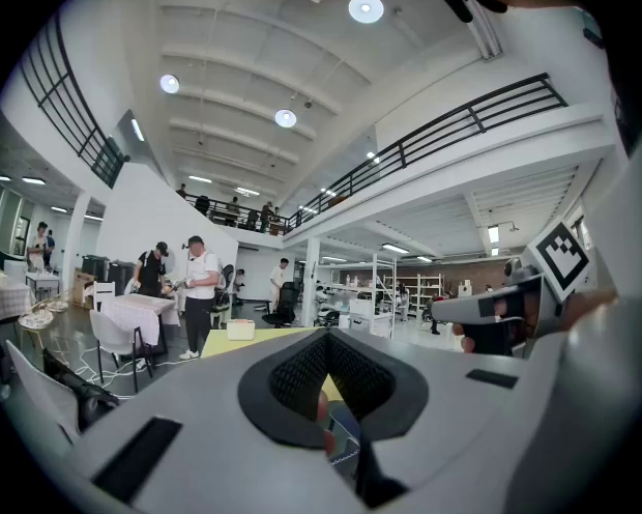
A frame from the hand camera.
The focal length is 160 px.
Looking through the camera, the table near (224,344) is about 93.4 centimetres away.
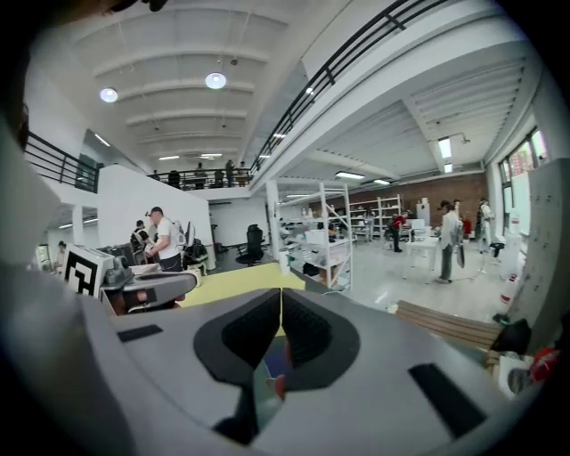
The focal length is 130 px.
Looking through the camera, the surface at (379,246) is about 442.3 centimetres away.
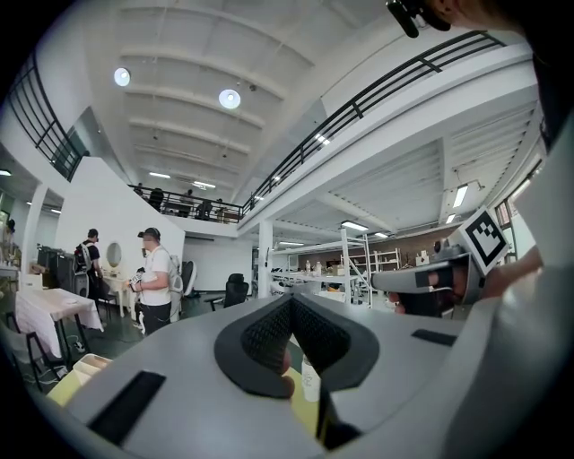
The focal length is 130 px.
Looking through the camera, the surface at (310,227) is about 463.9 centimetres away.
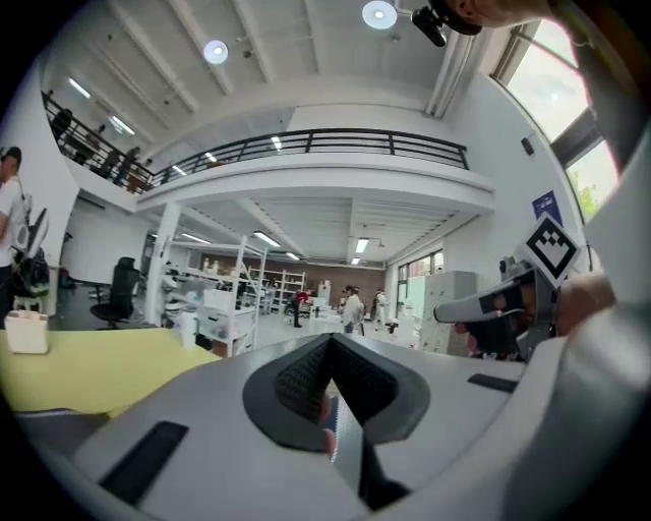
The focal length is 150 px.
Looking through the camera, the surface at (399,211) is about 254.4 centimetres away.
